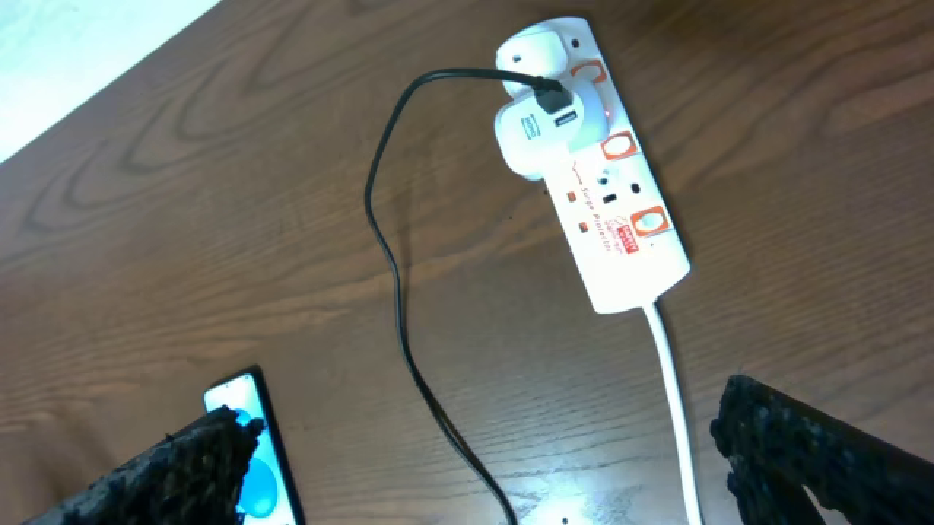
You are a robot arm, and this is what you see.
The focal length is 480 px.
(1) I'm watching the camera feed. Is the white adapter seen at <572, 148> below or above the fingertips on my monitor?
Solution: Above.
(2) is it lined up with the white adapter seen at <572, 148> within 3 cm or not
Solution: No.
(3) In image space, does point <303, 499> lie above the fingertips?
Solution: No.
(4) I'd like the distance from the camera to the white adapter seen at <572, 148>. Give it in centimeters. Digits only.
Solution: 29.1
